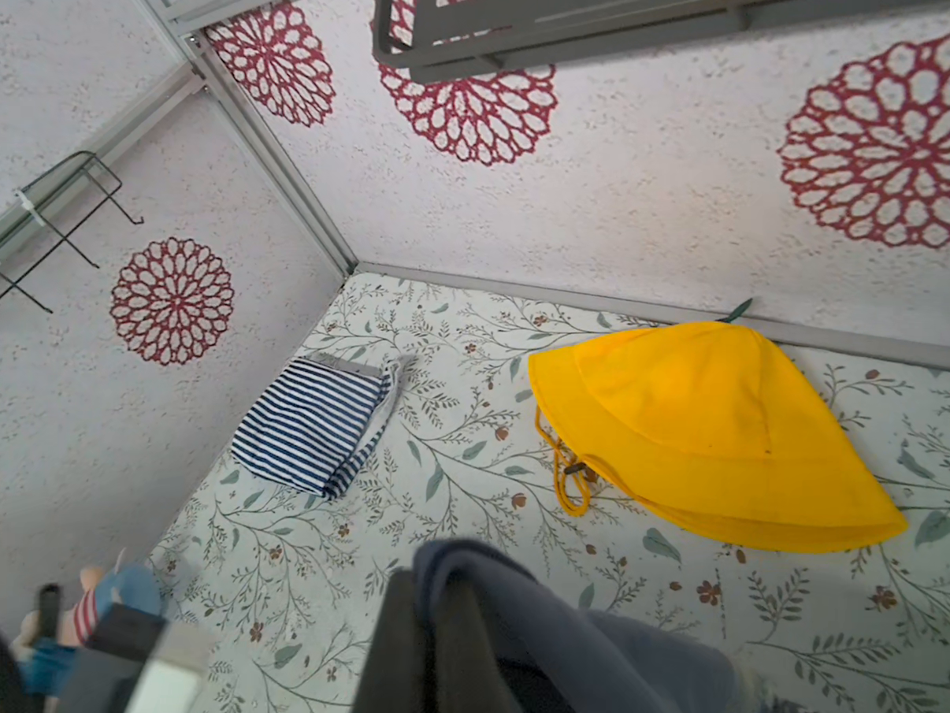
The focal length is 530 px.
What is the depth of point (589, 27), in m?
0.311
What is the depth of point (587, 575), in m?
0.451
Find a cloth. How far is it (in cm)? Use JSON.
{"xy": [306, 436], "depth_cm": 65.0}
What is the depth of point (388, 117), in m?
0.628
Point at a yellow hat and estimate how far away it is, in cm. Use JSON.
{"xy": [684, 410], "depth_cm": 47.8}
